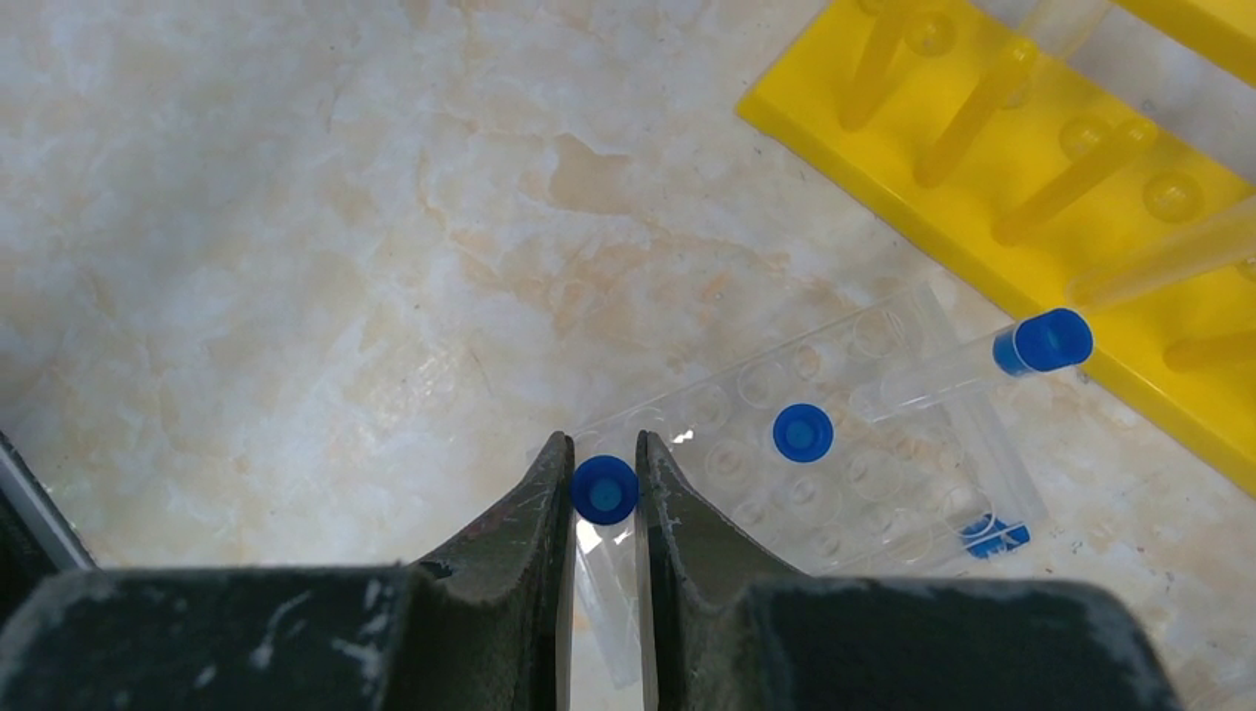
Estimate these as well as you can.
Which direction, right or left, would a robot push the blue cap @ (804,425) to get it to the yellow tube rack @ (1083,169)? right
With respect to the image's vertical axis, is the yellow tube rack @ (1083,169) displaced down or up from the blue cap @ (804,425)? up
